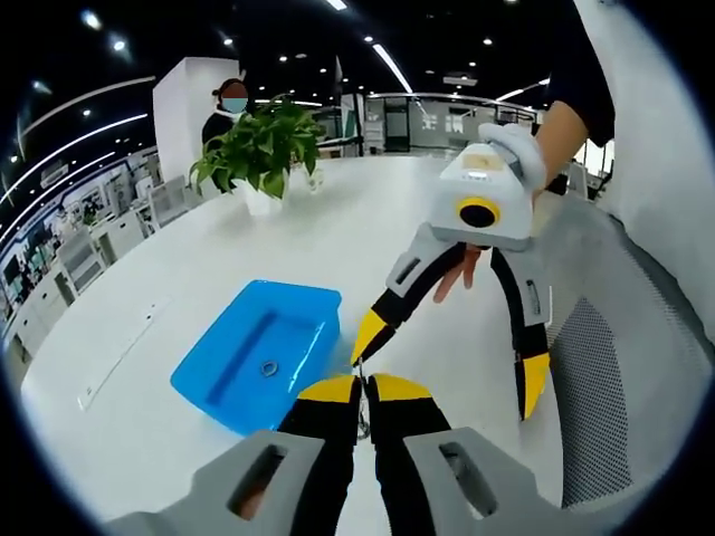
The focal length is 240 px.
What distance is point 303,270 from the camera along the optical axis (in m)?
0.38

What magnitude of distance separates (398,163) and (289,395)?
4.444 feet

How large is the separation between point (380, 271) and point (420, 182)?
628 mm

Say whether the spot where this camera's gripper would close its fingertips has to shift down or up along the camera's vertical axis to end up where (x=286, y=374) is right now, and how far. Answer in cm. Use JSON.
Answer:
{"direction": "down", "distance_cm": 4.9}

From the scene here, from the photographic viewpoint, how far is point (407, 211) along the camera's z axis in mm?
583

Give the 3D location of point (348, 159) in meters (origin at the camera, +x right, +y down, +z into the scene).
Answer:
(-0.107, -0.807, 1.599)

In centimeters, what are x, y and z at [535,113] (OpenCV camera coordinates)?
(446.3, -402.1, 382.1)

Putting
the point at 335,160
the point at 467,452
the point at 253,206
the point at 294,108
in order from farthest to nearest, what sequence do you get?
the point at 335,160, the point at 253,206, the point at 294,108, the point at 467,452

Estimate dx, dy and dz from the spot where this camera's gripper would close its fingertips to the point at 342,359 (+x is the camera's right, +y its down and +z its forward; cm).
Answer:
(-2.5, 3.5, 11.9)

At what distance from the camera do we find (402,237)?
461 millimetres

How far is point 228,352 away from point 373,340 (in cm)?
16.9

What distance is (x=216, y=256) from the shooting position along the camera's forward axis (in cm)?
45.1

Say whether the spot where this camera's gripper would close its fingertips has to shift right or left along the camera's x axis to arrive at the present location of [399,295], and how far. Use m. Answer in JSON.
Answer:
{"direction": "right", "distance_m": 0.025}

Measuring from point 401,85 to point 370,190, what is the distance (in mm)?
5458

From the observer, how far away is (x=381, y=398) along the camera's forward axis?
8.2 centimetres

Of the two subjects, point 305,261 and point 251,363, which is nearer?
point 251,363

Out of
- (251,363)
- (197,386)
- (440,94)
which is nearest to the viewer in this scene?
(197,386)

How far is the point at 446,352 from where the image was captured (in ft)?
0.76

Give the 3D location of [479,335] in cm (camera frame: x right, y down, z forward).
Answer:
(13.6, 7.7, 24.3)

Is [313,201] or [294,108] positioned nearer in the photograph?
[294,108]

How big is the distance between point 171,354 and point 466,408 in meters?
0.36

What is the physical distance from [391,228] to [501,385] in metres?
0.38

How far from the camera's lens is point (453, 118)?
15.267 feet

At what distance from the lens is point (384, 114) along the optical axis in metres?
4.89

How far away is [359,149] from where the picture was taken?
1875 mm

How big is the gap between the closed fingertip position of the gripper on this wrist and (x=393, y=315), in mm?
68

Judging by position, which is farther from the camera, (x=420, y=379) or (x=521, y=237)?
(x=420, y=379)
